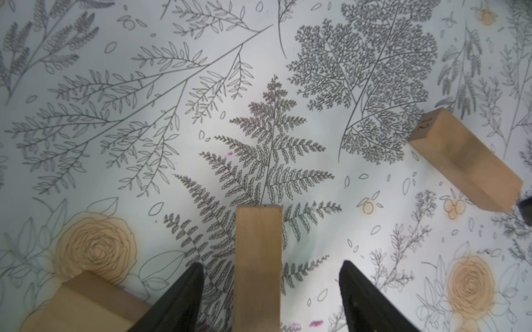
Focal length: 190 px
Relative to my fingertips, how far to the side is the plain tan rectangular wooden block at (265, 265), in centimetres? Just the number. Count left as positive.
0.2
